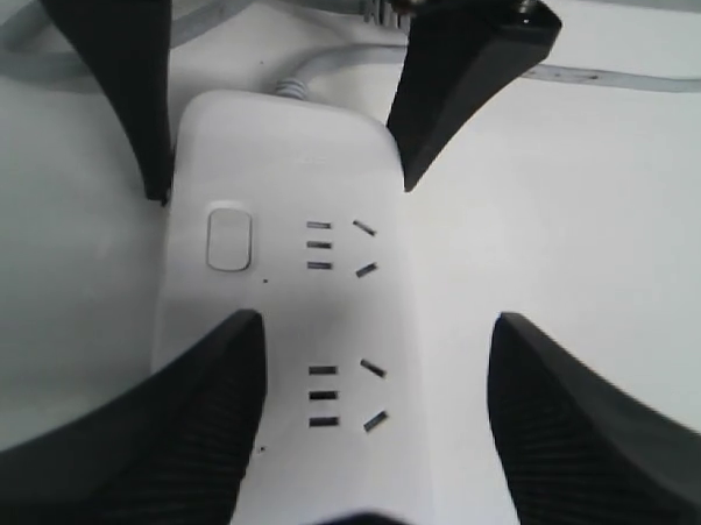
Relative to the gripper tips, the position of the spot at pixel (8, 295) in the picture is higher.
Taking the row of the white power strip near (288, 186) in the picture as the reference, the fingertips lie below it.
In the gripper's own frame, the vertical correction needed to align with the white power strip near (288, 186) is 0.026 metres up.
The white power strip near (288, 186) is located 0.065 metres from the end effector's fingertips.
